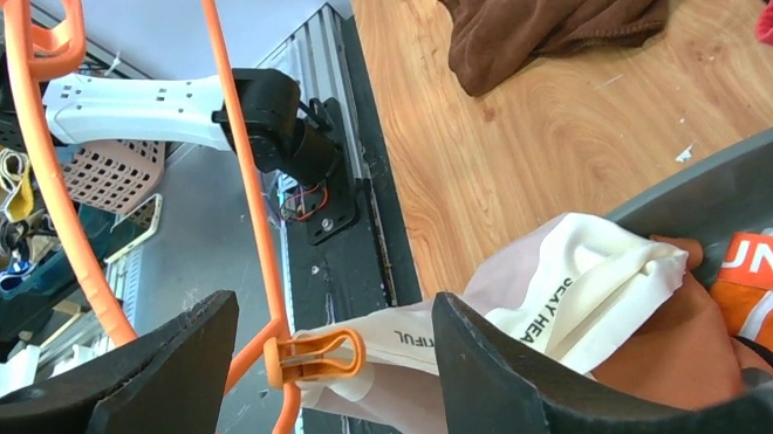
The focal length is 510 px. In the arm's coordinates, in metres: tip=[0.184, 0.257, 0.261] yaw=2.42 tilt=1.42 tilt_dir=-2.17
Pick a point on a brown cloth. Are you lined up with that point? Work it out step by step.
Brown cloth: pixel (554, 7)
Where the gripper would land if lowered vertically: (597, 416)
Gap right in the picture ≈ 0.048 m (measured parallel to the ground, though from here the point appears left of the landing spot)
Gap up in the picture ≈ 0.316 m
Picture right, in the arm's axes = (cos(yaw), sin(yaw)) = (cos(2.42), sin(2.42)) = (-0.751, 0.661)
Picture up, in the arm's axes = (-sin(yaw), cos(yaw)) = (-0.661, -0.751)
Move = gap right * picture right + gap up * picture up = 0.048 * (-0.751, 0.661) + 0.316 * (-0.661, -0.751) = (-0.245, -0.206) m
New position = tip + move = (0.184, 0.257) + (-0.245, -0.206) = (-0.061, 0.051) m
Length of the move = sqrt((-0.245)^2 + (-0.206)^2) = 0.320 m
Lined up (within 0.02 m)? 0.320 >= 0.02, so no
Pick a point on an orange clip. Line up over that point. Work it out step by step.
Orange clip: pixel (315, 357)
Where the gripper would land if lowered vertically: (597, 416)
Gap right in the picture ≈ -0.034 m
Gap up in the picture ≈ -0.004 m
Picture right, in the arm's axes = (cos(yaw), sin(yaw)) = (cos(2.42), sin(2.42)) = (-0.751, 0.661)
Picture up, in the arm's axes = (-sin(yaw), cos(yaw)) = (-0.661, -0.751)
Move = gap right * picture right + gap up * picture up = -0.034 * (-0.751, 0.661) + (-0.004) * (-0.661, -0.751) = (0.028, -0.019) m
New position = tip + move = (0.184, 0.257) + (0.028, -0.019) = (0.212, 0.238) m
Length of the move = sqrt(0.028^2 + (-0.019)^2) = 0.034 m
Lined up to begin with (within 0.02 m)? 0.034 >= 0.02, so no
